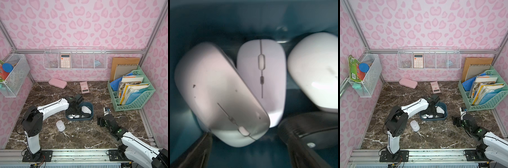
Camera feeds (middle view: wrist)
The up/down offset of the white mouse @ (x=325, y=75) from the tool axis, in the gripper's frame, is 52 millimetres up.
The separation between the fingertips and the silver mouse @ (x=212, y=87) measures 59 millimetres.
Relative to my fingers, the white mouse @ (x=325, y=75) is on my right.
